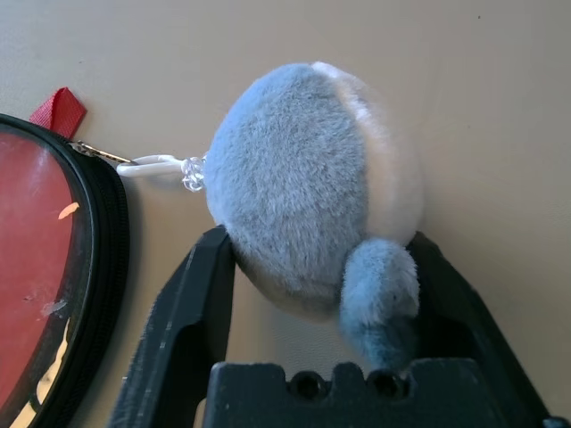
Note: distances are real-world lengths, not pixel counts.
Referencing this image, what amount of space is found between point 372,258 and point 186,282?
43 millimetres

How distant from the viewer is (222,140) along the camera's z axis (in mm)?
107

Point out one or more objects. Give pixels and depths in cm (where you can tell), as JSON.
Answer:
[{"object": "white looped cord", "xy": [160, 168]}, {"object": "small fluffy grey ball-shaped charm", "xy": [312, 223], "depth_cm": 8.3}]

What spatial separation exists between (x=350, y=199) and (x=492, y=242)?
102 mm

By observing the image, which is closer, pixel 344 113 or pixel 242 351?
pixel 344 113

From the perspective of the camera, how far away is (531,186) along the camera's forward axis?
15.9 centimetres

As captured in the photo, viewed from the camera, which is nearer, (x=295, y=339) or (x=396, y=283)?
(x=396, y=283)

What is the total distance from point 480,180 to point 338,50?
0.356ft

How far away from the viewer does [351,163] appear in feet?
0.276

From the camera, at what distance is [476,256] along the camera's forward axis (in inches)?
5.80

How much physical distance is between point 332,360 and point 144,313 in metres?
0.079

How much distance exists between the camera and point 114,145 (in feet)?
0.614

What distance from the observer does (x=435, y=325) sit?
7.7 cm

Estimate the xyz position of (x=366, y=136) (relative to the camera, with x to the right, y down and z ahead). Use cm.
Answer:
(2.1, -1.9, 8.6)

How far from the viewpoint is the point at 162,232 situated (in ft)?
0.533

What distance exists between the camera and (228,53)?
212 millimetres

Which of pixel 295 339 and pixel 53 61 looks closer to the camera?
pixel 295 339

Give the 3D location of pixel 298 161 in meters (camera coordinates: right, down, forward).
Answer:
(0.005, -0.013, 0.090)
